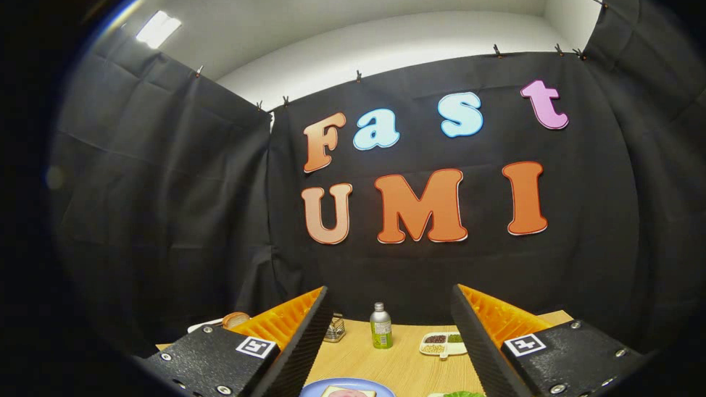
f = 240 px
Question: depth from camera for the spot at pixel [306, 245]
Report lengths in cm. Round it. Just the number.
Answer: 120

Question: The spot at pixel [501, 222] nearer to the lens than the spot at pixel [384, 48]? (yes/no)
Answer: Yes

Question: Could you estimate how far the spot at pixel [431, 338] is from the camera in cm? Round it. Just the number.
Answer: 60

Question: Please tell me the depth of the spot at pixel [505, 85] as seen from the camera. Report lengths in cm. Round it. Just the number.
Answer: 80

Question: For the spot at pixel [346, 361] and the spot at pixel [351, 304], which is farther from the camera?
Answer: spot at pixel [351, 304]

